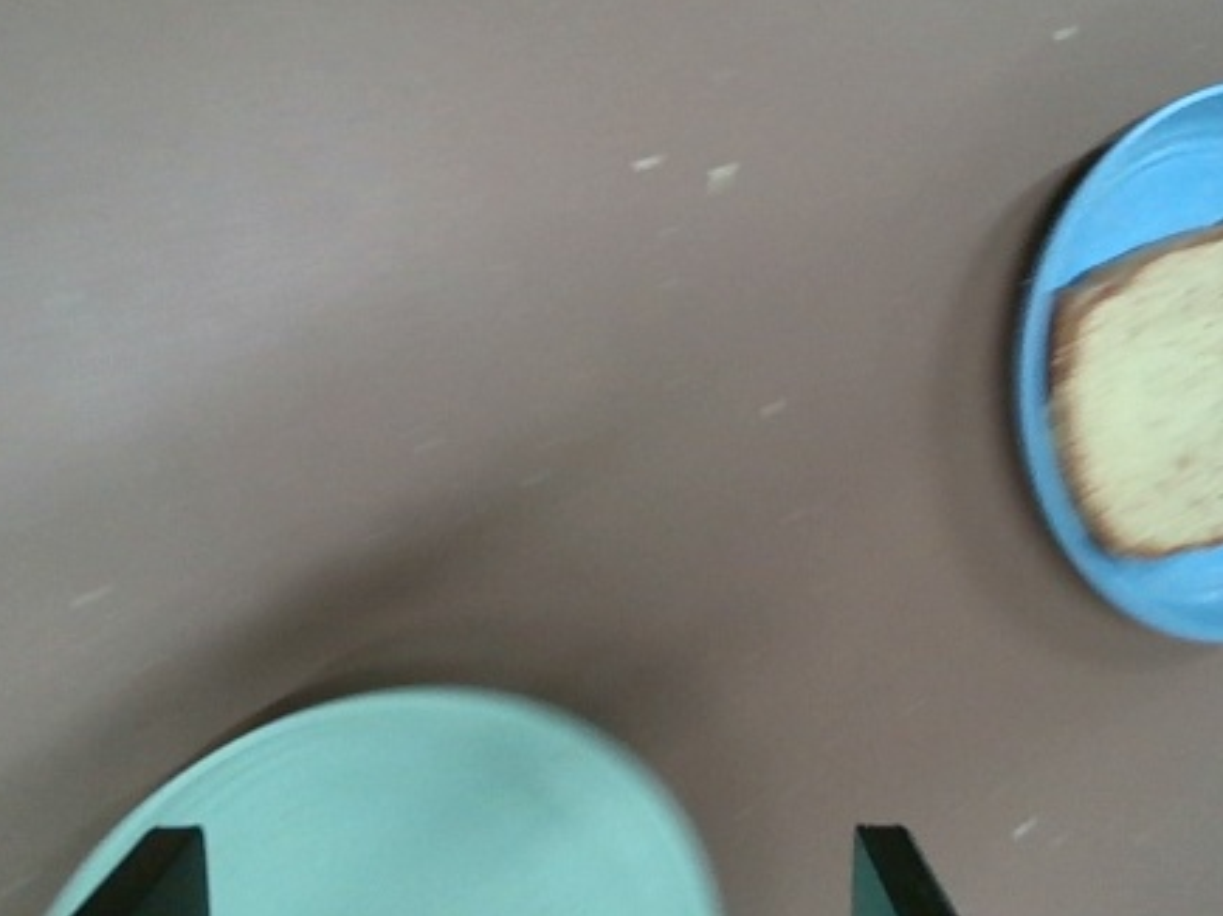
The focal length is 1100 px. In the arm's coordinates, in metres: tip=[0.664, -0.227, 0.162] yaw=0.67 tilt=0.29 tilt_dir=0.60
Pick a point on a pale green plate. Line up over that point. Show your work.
Pale green plate: at (466, 908)
Spot straight below the gripper: (408, 593)
Gap right in the image ~ 0.012 m
Gap up in the image ~ -0.095 m
Image right, in the arm's axes = (cos(yaw), sin(yaw)) = (cos(0.67), sin(0.67)) = (0.784, 0.621)
Image up, in the arm's axes = (-sin(yaw), cos(yaw)) = (-0.621, 0.784)
Move = gap right * image right + gap up * image up = 0.012 * (0.784, 0.621) + (-0.095) * (-0.621, 0.784) = (0.068, -0.067) m
New position = tip + move = (0.664, -0.227) + (0.068, -0.067) = (0.732, -0.294) m
Distance to move = sqrt(0.068**2 + (-0.067)**2) = 0.095 m
Lined up to begin with (within 0.02 m)? 0.095 >= 0.02, so no
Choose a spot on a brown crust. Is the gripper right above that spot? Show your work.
Brown crust: at (1097, 283)
Spot straight below the gripper: (408, 593)
Gap right in the image ~ 0.231 m
Gap up in the image ~ 0.087 m
Image right, in the arm's axes = (cos(yaw), sin(yaw)) = (cos(0.67), sin(0.67)) = (0.784, 0.621)
Image up, in the arm's axes = (-sin(yaw), cos(yaw)) = (-0.621, 0.784)
Move = gap right * image right + gap up * image up = 0.231 * (0.784, 0.621) + 0.087 * (-0.621, 0.784) = (0.127, 0.212) m
New position = tip + move = (0.664, -0.227) + (0.127, 0.212) = (0.791, -0.015) m
Distance to move = sqrt(0.127**2 + 0.212**2) = 0.247 m
Lined up (within 0.02 m)? 0.247 >= 0.02, so no
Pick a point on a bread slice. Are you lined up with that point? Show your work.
Bread slice: at (1210, 407)
Spot straight below the gripper: (408, 593)
Gap right in the image ~ 0.269 m
Gap up in the image ~ 0.045 m
Image right, in the arm's axes = (cos(yaw), sin(yaw)) = (cos(0.67), sin(0.67)) = (0.784, 0.621)
Image up, in the arm's axes = (-sin(yaw), cos(yaw)) = (-0.621, 0.784)
Move = gap right * image right + gap up * image up = 0.269 * (0.784, 0.621) + 0.045 * (-0.621, 0.784) = (0.183, 0.202) m
New position = tip + move = (0.664, -0.227) + (0.183, 0.202) = (0.847, -0.025) m
Distance to move = sqrt(0.183**2 + 0.202**2) = 0.273 m
Lined up (within 0.02 m)? 0.273 >= 0.02, so no
